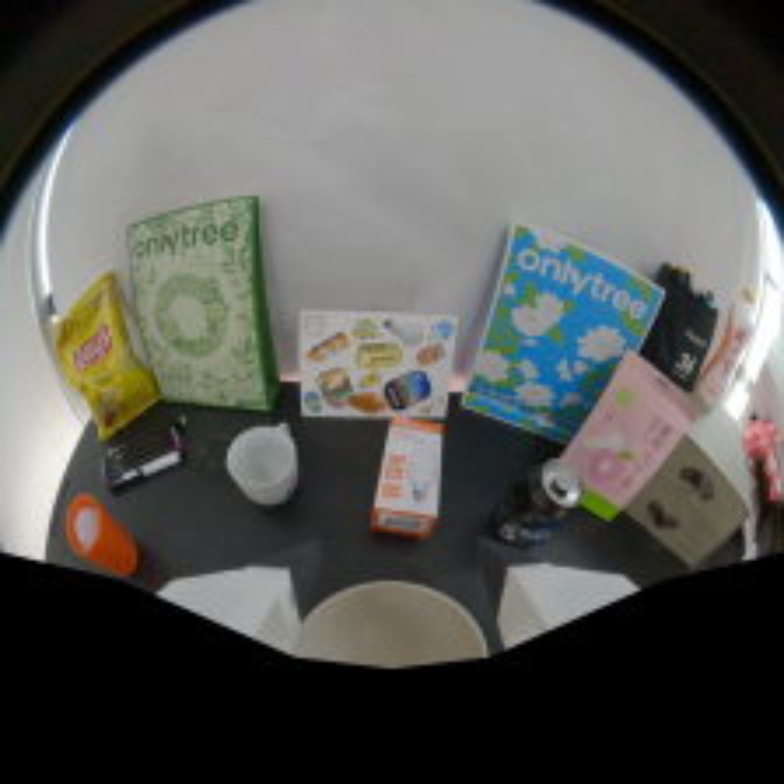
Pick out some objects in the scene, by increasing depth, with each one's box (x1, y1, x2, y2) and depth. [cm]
beige bowl: [294, 581, 486, 668], 22.2 cm
black soda can: [490, 458, 584, 546], 25.2 cm
pink box: [560, 350, 693, 518], 26.8 cm
light bulb box: [371, 416, 444, 539], 28.0 cm
green onlytree box: [126, 196, 280, 410], 28.5 cm
blue floral box: [462, 224, 665, 444], 31.5 cm
white mug: [228, 424, 298, 504], 33.2 cm

